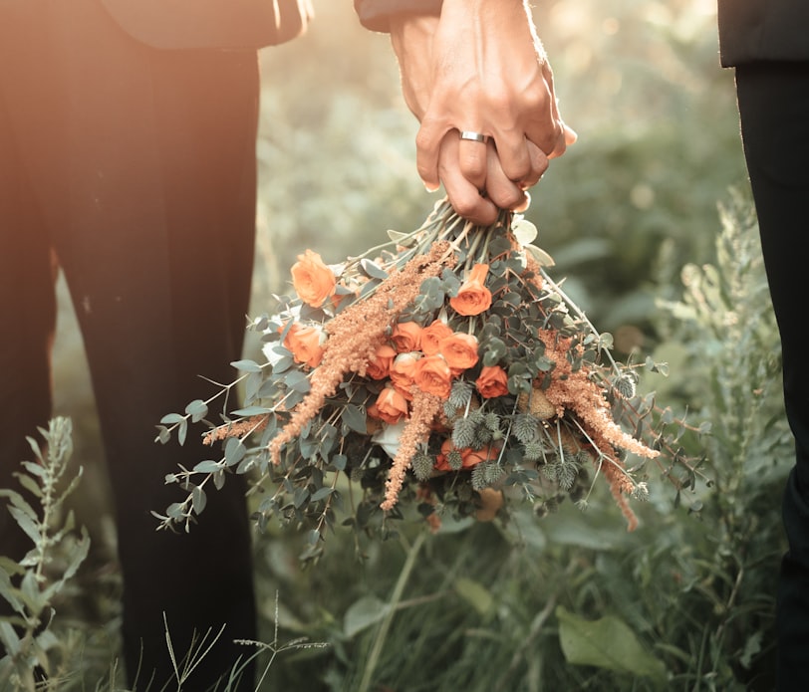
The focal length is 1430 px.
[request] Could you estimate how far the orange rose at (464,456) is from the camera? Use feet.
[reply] 3.7 feet
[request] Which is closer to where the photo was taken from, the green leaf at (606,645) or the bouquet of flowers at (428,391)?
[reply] the bouquet of flowers
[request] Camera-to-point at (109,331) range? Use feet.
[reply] 4.0 feet
